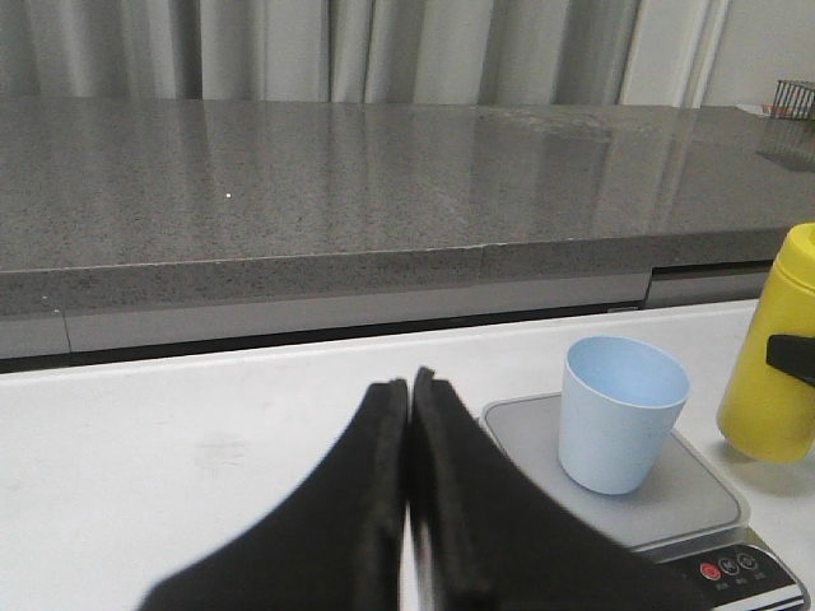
[request] Does the cup sit sideways between the bottle at (765, 419) and the image's right edge? Return JSON.
[reply] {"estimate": "no"}
[request] If the wrist camera were aimed at the bottle at (765, 419), which way should it pan to aim at the cup, left or right? Return JSON.
[reply] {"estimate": "left"}
